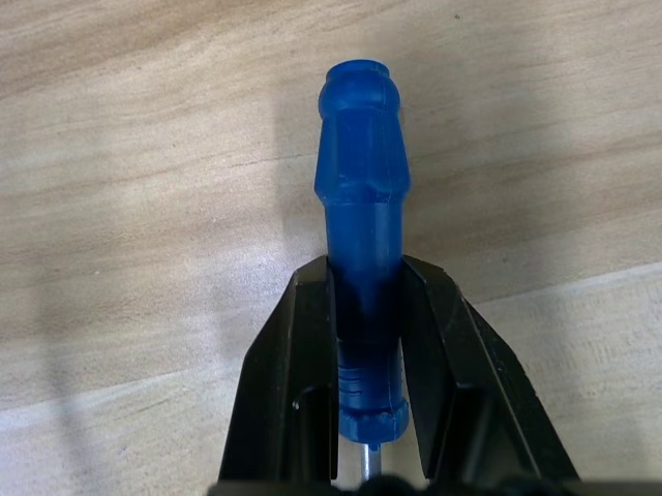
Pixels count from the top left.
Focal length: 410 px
1. Could you estimate how far the spot at x=534, y=339 is from the camera? In cm, please. A rough figure will do. Use a full sentence.
The camera depth at the spot at x=534, y=339 is 11 centimeters.
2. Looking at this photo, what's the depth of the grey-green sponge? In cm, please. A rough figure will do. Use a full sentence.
I don't see a grey-green sponge.
3. Which of these two is further from the camera: the spot at x=299, y=322, the spot at x=73, y=451? Use a full sentence.
When the spot at x=299, y=322 and the spot at x=73, y=451 are compared by camera distance, the farther is the spot at x=73, y=451.
4. Looking at this photo, what's the depth of the slim blue-handled screwdriver? In cm, please. A rough figure will do. Use a full sentence.
The camera is separated from the slim blue-handled screwdriver by 9 centimeters.
